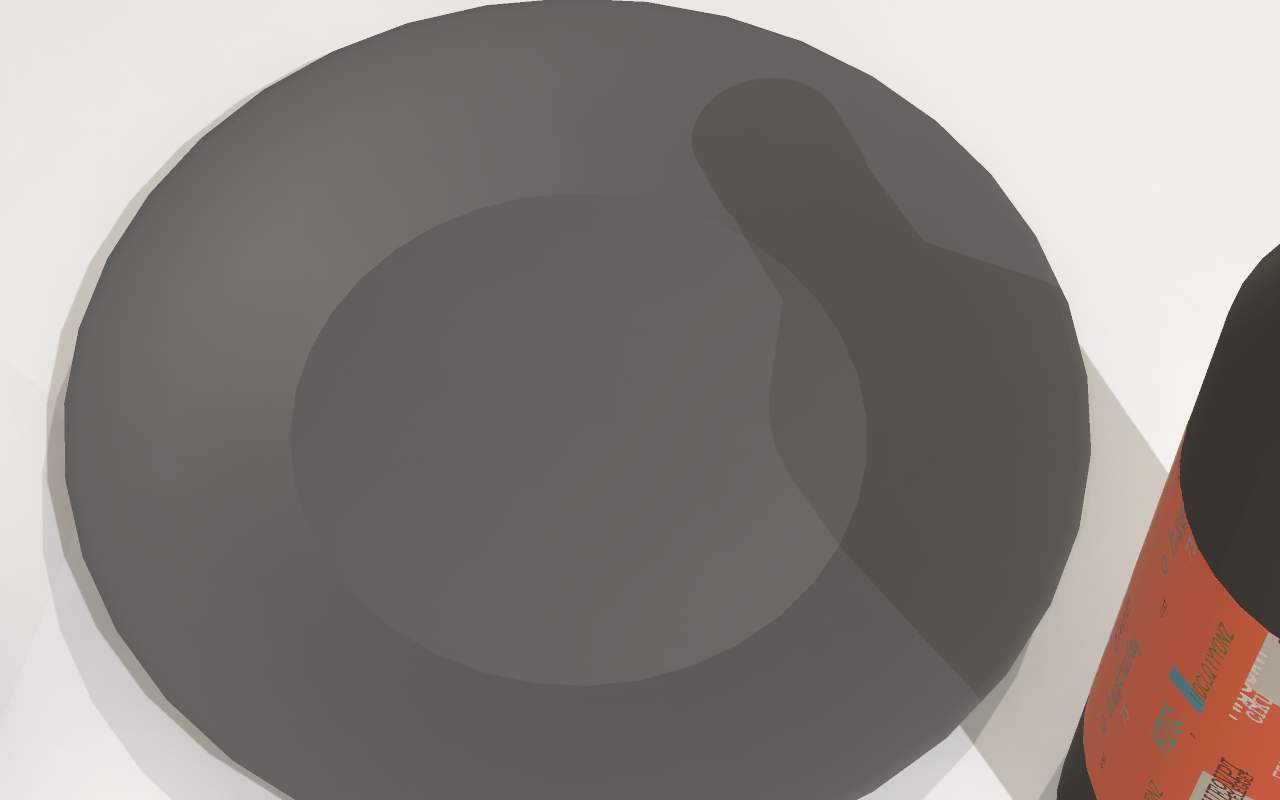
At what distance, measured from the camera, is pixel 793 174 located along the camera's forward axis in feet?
2.23

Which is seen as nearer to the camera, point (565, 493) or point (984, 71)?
point (565, 493)

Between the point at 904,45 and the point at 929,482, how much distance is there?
0.473ft

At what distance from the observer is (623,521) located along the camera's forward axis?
0.63m

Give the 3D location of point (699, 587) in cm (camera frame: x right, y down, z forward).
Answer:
(1.4, 4.5, 62.4)

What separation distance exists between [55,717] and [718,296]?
0.19 m

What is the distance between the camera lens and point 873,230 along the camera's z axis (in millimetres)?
671

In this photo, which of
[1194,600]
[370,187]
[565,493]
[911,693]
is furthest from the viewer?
[370,187]

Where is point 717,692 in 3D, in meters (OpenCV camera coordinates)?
(0.018, 0.067, 0.605)

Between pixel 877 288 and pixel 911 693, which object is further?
pixel 877 288

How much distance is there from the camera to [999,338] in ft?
2.13

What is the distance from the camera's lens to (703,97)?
2.264 ft

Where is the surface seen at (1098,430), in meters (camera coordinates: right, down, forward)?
(0.114, 0.008, 0.653)

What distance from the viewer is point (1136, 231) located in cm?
68.6

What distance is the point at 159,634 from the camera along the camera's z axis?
598 mm

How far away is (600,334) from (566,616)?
3.15 inches

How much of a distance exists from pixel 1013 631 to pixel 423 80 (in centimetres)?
21.6

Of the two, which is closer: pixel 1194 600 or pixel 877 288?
pixel 1194 600

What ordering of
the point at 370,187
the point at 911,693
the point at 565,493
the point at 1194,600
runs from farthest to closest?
the point at 370,187 > the point at 565,493 > the point at 911,693 > the point at 1194,600

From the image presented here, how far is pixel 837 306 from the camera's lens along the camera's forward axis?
666 millimetres

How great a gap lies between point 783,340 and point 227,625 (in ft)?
0.52

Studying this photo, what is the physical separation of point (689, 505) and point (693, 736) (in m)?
0.06

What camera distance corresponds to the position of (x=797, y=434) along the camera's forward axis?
0.65 meters
